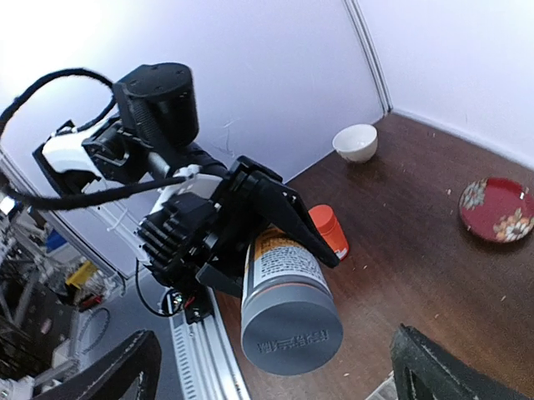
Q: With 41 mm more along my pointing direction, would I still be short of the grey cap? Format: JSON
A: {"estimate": false}
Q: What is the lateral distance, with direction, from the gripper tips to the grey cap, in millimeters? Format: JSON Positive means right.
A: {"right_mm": 8}
